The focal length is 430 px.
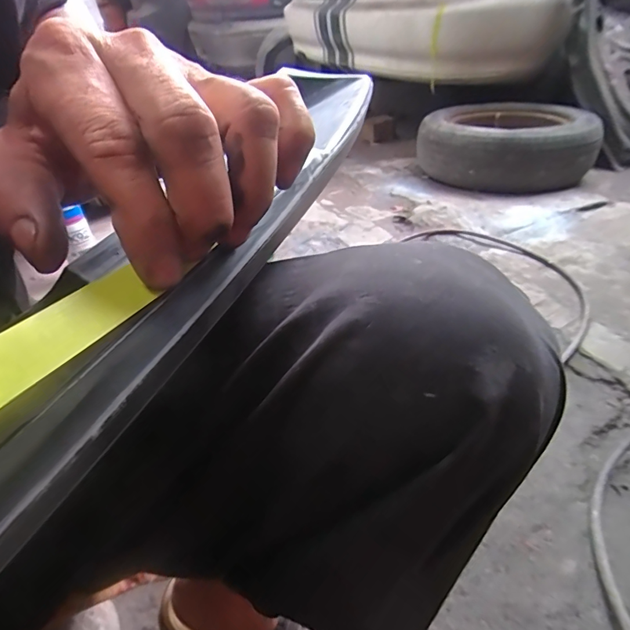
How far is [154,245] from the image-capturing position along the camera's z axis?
0.14 meters

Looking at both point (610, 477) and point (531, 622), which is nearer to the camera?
point (531, 622)

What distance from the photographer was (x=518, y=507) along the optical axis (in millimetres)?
603

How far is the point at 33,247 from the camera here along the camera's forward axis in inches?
5.47

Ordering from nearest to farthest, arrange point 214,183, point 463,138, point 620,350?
1. point 214,183
2. point 620,350
3. point 463,138

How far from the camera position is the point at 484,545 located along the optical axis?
56.5 centimetres

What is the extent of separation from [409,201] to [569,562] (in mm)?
1084

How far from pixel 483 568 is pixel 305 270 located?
527 mm

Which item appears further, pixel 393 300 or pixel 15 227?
pixel 393 300

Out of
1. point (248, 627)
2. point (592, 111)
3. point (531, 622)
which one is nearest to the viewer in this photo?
point (248, 627)

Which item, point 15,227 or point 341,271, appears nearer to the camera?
point 15,227

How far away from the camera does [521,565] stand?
546 millimetres

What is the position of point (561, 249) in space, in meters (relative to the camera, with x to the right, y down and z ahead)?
(0.612, -0.164, 1.078)

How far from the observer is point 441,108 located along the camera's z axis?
1.57m

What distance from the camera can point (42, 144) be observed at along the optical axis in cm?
16.2

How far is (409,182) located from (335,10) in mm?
1014

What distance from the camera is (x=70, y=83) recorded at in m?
0.14

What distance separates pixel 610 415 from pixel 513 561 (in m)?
0.32

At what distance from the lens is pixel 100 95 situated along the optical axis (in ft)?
0.45

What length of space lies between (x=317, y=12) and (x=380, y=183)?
3.599 feet

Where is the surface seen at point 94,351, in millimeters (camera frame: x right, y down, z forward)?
(-66, 11, 129)

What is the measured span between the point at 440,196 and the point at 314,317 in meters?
1.32

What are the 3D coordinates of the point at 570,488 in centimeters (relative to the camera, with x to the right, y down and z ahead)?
(36.3, 24.6, 61.6)
